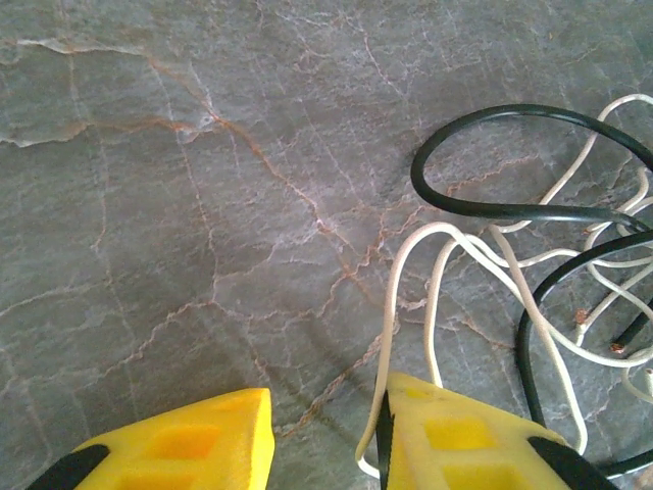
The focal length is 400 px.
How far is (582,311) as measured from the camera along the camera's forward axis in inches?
4.94

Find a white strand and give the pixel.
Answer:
(387, 337)

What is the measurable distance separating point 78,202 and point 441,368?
0.097 metres

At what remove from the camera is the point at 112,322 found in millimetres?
85

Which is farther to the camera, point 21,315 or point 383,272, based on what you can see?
point 383,272

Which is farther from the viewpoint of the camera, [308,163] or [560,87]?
[560,87]

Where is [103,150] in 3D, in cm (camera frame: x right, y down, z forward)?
(-4.8, -2.1, 8.7)

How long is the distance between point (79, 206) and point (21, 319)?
0.025 m

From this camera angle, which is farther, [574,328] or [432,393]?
[574,328]

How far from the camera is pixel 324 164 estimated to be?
0.103 metres

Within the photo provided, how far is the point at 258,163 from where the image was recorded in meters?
0.097

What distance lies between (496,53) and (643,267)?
8.8 centimetres

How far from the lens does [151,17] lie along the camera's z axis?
0.092 metres

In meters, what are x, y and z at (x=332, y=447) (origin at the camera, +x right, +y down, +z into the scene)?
(0.003, 0.049, 0.097)

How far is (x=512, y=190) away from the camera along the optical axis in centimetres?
12.1

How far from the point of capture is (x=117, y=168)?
0.288ft

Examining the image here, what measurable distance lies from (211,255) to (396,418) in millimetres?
53

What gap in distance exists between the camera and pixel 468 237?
11.2 centimetres
